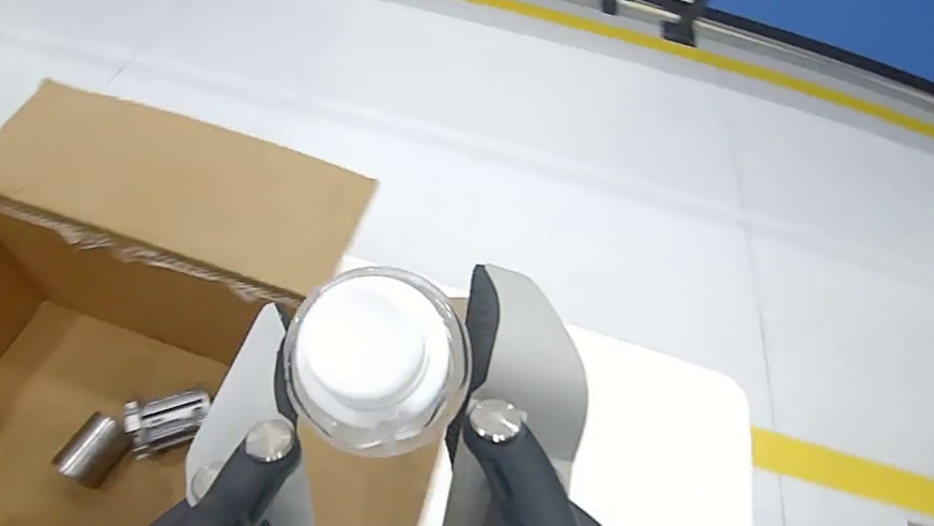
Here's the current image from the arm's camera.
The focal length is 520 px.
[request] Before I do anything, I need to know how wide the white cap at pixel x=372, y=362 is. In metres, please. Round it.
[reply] approx. 0.03 m
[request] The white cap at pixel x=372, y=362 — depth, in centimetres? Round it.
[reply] approx. 10 cm
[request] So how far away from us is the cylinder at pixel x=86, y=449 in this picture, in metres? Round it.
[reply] approx. 0.40 m
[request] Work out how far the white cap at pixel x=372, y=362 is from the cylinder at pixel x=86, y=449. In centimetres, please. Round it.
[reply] approx. 40 cm
